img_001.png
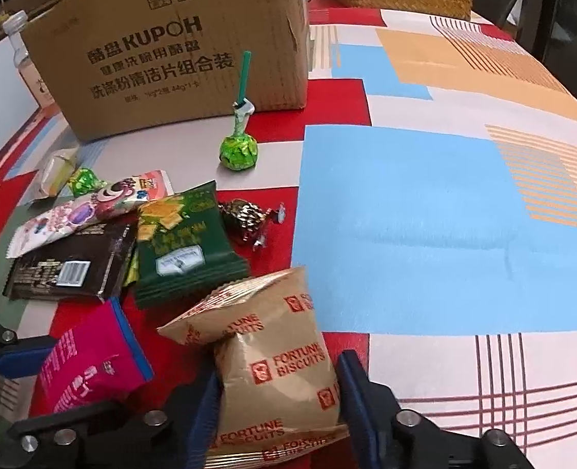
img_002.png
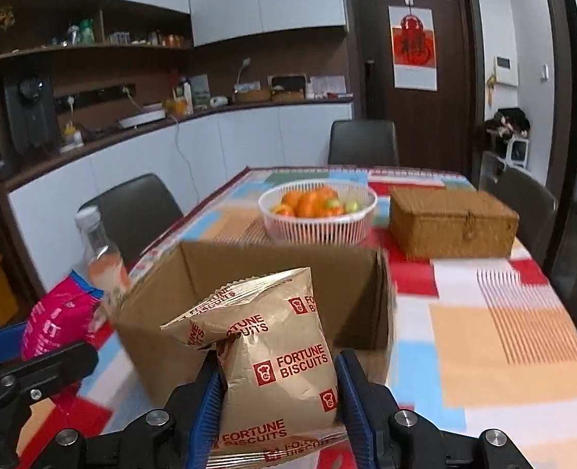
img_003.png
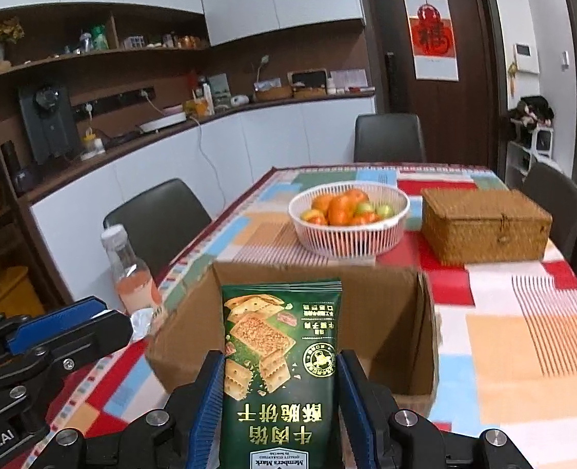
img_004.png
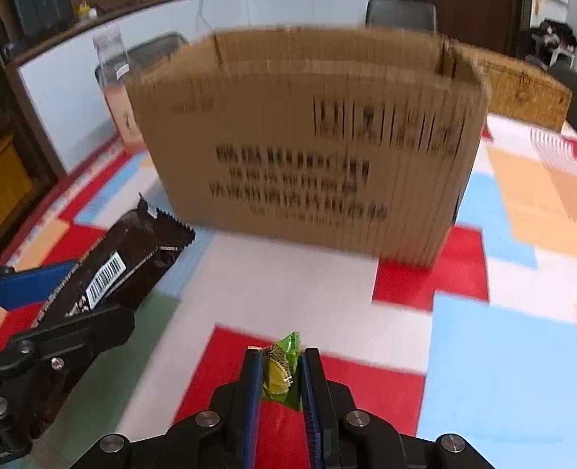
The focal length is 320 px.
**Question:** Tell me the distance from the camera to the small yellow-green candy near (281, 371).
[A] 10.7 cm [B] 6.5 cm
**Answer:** [A]

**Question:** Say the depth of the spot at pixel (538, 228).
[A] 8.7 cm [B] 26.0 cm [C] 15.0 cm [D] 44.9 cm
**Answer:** [B]

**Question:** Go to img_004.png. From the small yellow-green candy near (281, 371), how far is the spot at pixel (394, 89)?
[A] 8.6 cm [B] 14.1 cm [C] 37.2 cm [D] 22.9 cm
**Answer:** [B]

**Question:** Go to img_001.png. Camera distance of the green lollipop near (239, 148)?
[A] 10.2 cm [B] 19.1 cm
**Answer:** [B]

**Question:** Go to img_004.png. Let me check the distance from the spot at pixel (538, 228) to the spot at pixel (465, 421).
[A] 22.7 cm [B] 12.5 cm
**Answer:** [A]

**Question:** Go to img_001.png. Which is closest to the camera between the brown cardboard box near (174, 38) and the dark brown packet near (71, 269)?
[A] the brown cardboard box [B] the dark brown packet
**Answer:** [B]

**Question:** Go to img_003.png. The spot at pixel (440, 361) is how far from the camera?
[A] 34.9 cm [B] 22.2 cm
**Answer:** [A]

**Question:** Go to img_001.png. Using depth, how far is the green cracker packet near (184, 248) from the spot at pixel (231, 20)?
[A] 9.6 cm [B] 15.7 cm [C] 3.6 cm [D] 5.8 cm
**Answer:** [B]

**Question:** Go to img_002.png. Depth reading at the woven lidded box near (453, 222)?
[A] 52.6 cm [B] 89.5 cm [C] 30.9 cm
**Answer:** [A]

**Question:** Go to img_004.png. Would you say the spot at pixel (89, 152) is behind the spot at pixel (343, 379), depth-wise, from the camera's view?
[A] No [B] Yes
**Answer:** [B]

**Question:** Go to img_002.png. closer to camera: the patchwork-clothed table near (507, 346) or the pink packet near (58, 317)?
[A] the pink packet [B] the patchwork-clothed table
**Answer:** [A]

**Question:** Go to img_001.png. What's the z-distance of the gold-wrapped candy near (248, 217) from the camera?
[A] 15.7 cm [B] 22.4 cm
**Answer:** [A]

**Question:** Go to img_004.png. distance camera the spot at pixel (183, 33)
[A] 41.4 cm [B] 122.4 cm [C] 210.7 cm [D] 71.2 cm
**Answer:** [B]

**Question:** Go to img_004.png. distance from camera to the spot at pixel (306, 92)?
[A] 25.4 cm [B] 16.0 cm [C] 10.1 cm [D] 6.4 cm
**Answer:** [B]

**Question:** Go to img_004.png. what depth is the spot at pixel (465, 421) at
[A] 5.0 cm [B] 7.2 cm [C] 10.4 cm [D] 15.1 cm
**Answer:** [D]

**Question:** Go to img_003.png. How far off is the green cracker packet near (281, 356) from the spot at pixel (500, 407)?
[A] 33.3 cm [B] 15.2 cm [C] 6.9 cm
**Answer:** [A]

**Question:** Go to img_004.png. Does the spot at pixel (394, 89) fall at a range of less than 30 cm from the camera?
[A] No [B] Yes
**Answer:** [B]

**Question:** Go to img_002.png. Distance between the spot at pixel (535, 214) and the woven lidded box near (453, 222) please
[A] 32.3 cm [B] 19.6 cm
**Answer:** [A]

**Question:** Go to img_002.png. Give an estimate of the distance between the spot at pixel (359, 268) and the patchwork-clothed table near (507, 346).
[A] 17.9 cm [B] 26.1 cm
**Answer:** [B]

